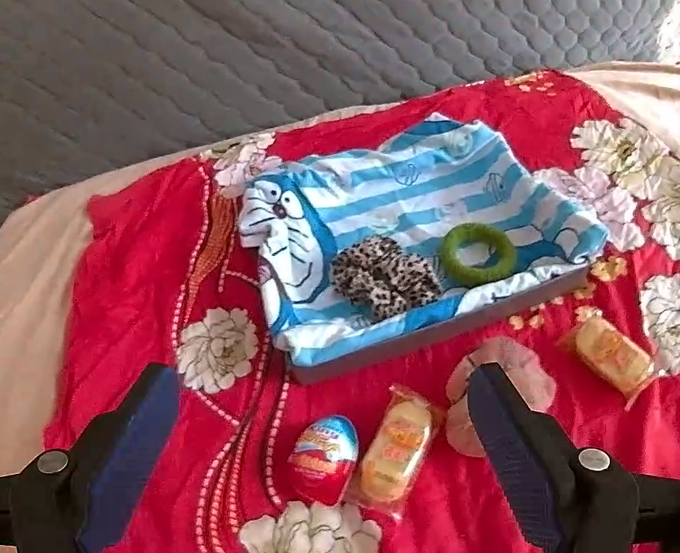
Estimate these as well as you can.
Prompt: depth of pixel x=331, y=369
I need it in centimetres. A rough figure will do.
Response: 38 centimetres

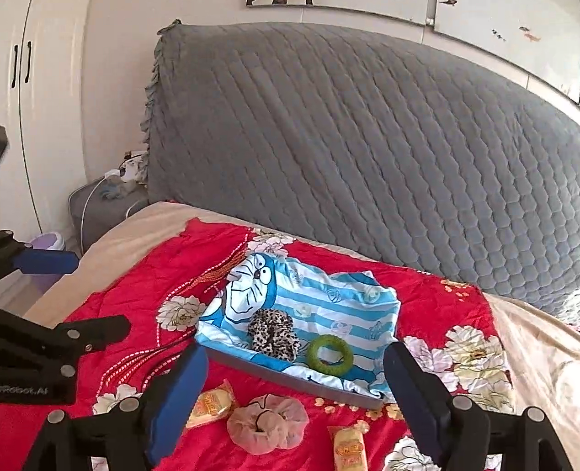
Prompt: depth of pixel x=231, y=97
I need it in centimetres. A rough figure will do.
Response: 70 centimetres

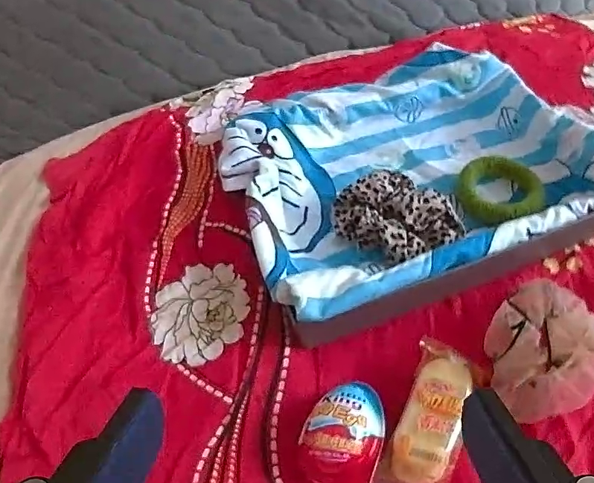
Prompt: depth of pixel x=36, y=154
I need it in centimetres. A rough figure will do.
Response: 56 centimetres

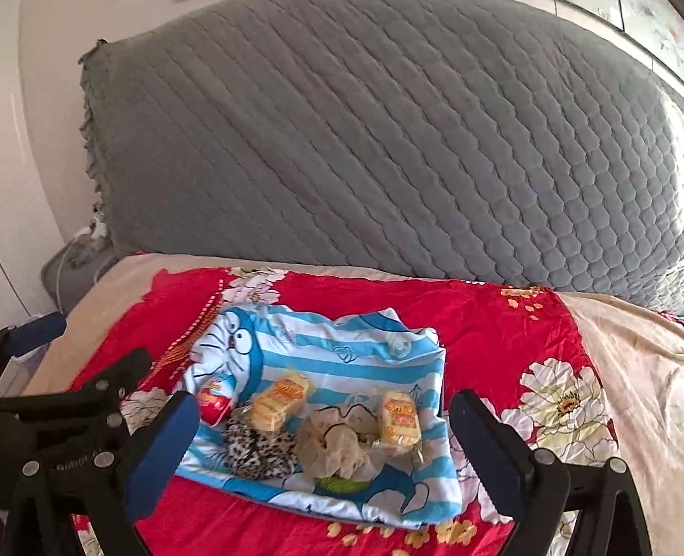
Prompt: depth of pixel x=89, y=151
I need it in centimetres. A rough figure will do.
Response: 55 centimetres

